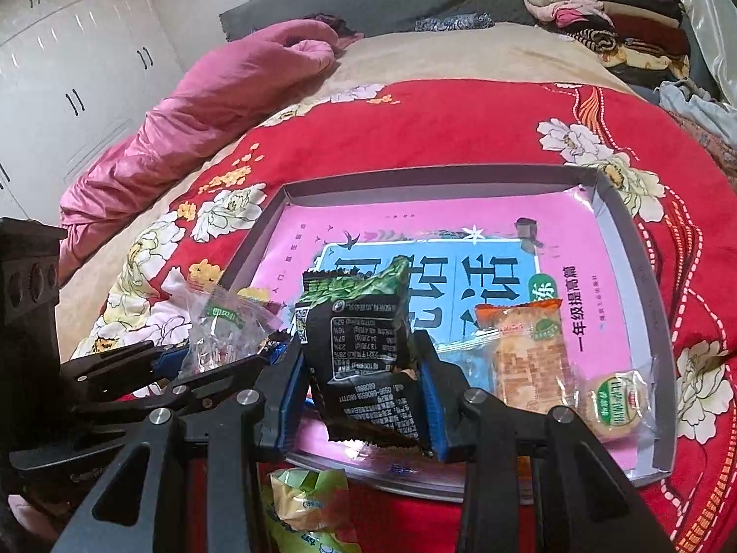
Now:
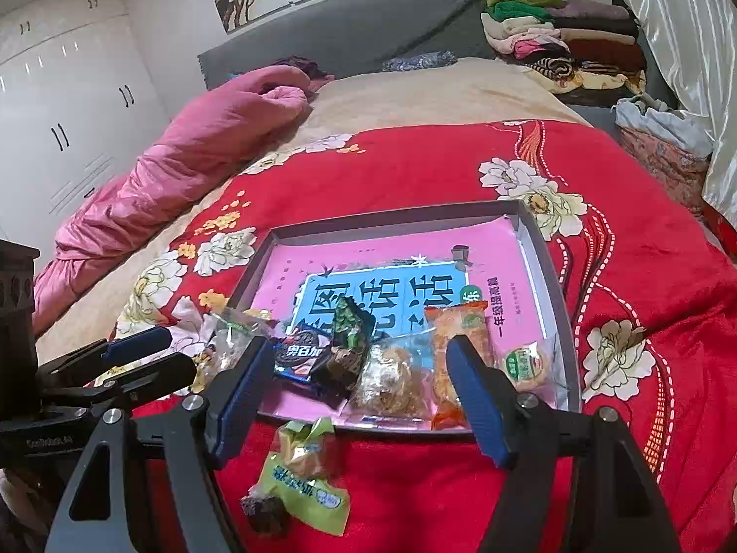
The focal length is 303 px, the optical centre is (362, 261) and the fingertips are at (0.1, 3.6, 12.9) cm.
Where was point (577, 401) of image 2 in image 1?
[670, 451]
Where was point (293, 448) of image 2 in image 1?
[290, 499]
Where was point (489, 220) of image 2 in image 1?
[560, 189]
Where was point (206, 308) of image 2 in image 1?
[197, 283]
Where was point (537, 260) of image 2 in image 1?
[622, 248]
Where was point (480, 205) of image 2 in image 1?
[548, 169]
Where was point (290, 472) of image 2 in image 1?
[287, 523]
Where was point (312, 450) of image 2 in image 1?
[315, 506]
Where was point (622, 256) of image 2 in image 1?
[708, 257]
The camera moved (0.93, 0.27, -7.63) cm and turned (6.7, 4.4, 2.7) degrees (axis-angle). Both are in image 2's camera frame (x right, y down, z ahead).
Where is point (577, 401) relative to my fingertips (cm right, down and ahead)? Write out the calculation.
Same point in image 1: (670, 451)
Lens distortion: too large to triangulate
Estimated depth ≈ 13.2 cm
Right of the camera ≈ 12.9 cm
Down from the camera ≈ 8.3 cm
From the fingertips = (right, down, depth) − fingertips = (12.9, 8.3, 13.2) − (0.1, 3.6, 12.9) = (12.8, 4.7, 0.3) cm
Between the fingers? no
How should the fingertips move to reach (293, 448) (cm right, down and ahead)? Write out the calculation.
Same point in image 1: (290, 499)
Lens distortion: too large to triangulate
Estimated depth ≈ 16.2 cm
Right of the camera ≈ -4.4 cm
Down from the camera ≈ 11.9 cm
From the fingertips = (right, down, depth) − fingertips = (-4.4, 11.9, 16.2) − (0.1, 3.6, 12.9) = (-4.5, 8.3, 3.3) cm
Between the fingers? no
